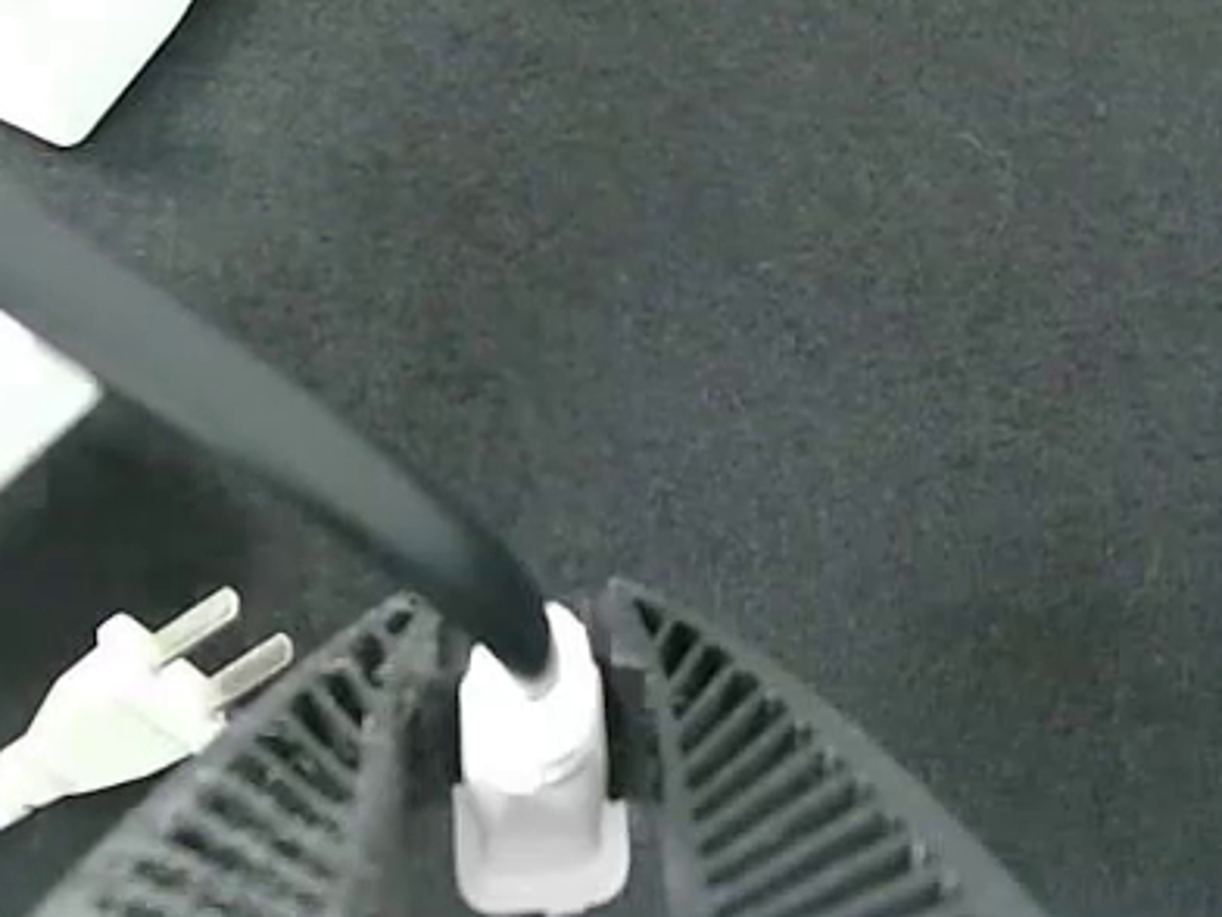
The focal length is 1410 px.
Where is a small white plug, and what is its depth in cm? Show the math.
Location: (129, 709)
Edge pixels: (21, 819), (239, 600)
Size in the image = √((239 - 21)² + (819 - 600)²) = 309 px
Real size ≈ 4.4 cm
Depth = focal length × real size / size in the image = 1410 × 4.4 / 309 = 20.1 cm
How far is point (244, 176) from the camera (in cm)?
24.6
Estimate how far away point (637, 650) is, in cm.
12.2
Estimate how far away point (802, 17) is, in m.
0.25
